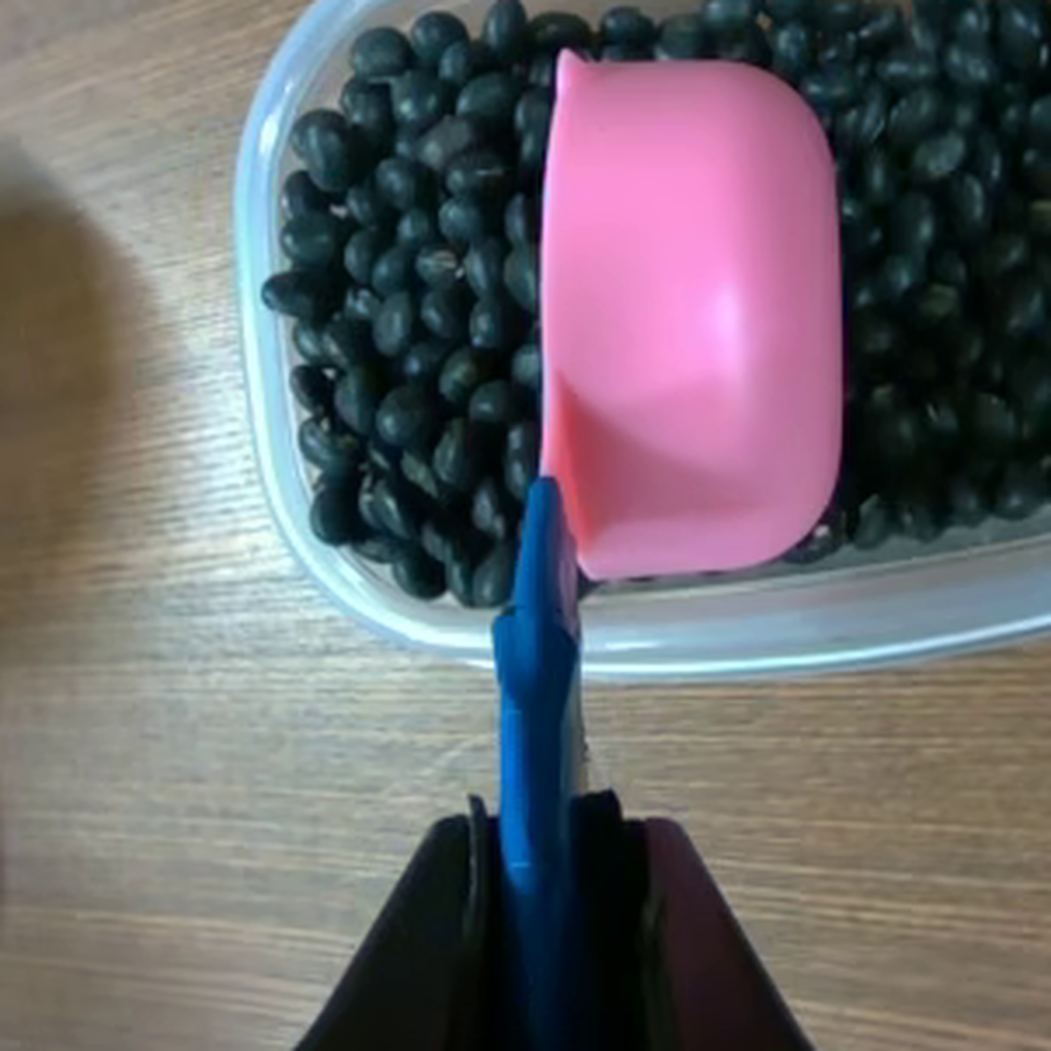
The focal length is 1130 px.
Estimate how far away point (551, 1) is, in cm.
18.3
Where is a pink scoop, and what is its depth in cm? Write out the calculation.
Pixel: (690, 241)
Opposite edges: (690, 64), (690, 572)
Apparent size = 572 - 64 = 508 px
Physical size: about 6.2 cm
Distance from the camera = focal length * physical size / apparent size = 1130 * 6.2 / 508 = 13.8 cm
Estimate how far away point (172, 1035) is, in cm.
28.0
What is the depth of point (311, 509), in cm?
17.7
